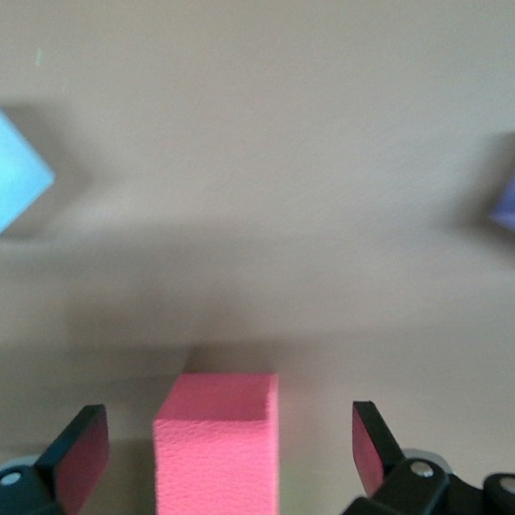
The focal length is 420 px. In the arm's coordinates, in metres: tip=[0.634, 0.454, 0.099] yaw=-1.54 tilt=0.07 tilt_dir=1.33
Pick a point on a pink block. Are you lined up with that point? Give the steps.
Pink block: at (216, 426)
Where the gripper would land: (250, 339)
Offset right in the picture ≈ -0.010 m
Offset up in the picture ≈ -0.021 m
Picture right, in the arm's axes = (cos(yaw), sin(yaw)) = (cos(-1.54), sin(-1.54)) = (0.031, -1.000)
Picture up, in the arm's axes = (-sin(yaw), cos(yaw)) = (1.000, 0.031)
Move = offset right × picture right + offset up × picture up = -0.010 × (0.031, -1.000) + (-0.021) × (1.000, 0.031) = (-0.021, 0.009) m
Goal = tip + move = (0.634, 0.454) + (-0.021, 0.009) = (0.613, 0.463) m
Length of the move = √((-0.021)² + 0.009²) = 0.023 m
Lined up (within 0.02 m)? 0.023 ≥ 0.02, so no
